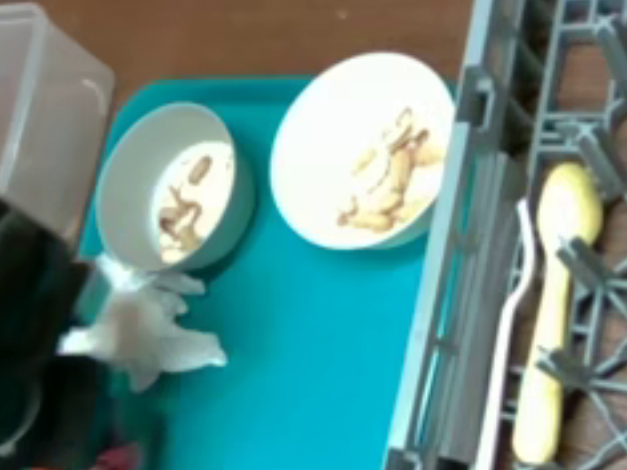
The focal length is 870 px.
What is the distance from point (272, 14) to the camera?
0.649m

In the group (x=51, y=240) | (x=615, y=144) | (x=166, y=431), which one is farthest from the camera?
(x=166, y=431)

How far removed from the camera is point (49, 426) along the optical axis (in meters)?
0.448

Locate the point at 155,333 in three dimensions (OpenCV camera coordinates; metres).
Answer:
(-0.110, 0.068, 0.586)

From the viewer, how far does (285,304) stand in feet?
1.868

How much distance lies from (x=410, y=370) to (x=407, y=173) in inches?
6.69

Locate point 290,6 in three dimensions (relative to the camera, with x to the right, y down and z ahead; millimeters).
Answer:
(-18, -163, 642)

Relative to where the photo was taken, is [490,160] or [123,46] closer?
[490,160]

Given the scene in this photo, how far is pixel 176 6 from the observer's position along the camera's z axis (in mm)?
700

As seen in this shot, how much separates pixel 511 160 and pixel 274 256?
179 millimetres

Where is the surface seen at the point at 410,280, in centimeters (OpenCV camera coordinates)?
(5.7, 2.8, 53.0)

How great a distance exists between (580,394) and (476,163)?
0.131 m

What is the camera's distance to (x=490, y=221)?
45.6 centimetres

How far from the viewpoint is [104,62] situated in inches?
28.50

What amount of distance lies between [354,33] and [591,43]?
163 mm

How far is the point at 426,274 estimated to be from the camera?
1.370ft

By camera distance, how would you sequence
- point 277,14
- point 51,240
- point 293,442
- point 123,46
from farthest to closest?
point 123,46, point 277,14, point 293,442, point 51,240

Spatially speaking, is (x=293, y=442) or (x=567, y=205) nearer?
(x=567, y=205)

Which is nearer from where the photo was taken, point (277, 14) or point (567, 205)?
point (567, 205)

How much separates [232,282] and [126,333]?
0.081 meters

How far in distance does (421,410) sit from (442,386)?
0.079ft

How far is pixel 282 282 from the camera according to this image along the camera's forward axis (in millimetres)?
575

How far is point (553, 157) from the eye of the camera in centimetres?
49.7
